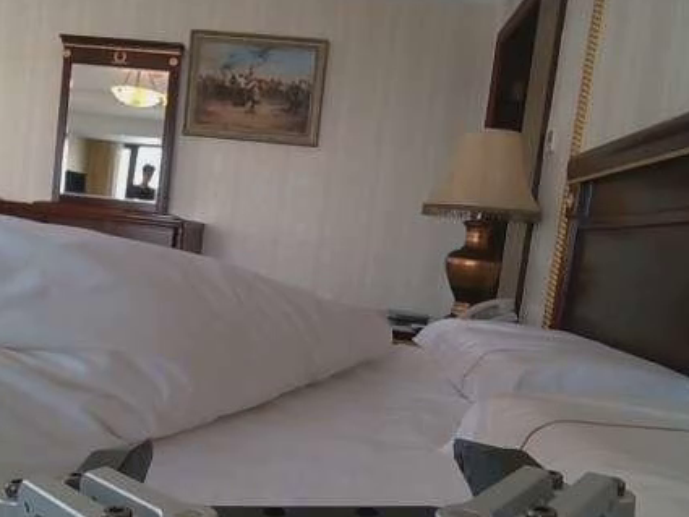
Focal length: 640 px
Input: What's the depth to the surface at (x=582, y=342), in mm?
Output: Its depth is about 1500 millimeters.
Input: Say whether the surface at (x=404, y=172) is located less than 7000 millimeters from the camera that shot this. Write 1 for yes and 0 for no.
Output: 1
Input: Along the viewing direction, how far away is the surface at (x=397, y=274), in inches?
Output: About 147.9 inches from the camera.
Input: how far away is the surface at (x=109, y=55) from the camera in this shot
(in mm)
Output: The surface at (x=109, y=55) sits about 3648 millimeters away.
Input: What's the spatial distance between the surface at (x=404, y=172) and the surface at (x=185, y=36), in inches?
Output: I'd say 59.1 inches.
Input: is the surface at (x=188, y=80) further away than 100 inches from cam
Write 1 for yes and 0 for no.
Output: 1
